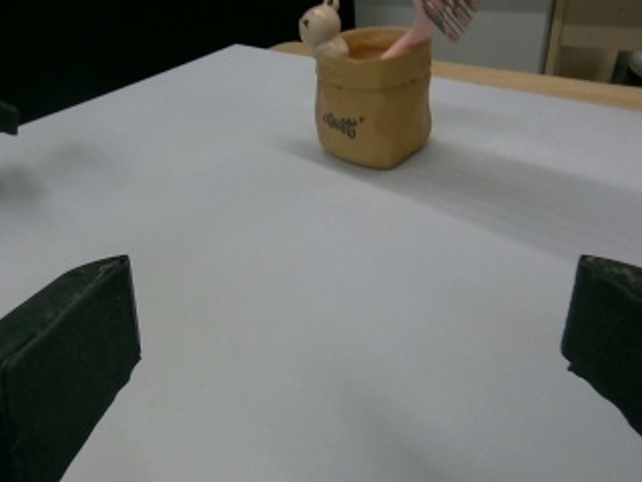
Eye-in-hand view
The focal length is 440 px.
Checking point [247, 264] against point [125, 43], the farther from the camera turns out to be point [125, 43].
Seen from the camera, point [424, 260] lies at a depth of 23 cm.
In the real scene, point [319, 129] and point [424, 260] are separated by 14 cm, point to point.
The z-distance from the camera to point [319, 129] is 32 cm.
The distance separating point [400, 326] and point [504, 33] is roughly 142 cm.
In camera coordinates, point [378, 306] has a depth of 21 cm.
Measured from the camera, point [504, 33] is 133 cm away.
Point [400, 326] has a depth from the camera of 20 cm.
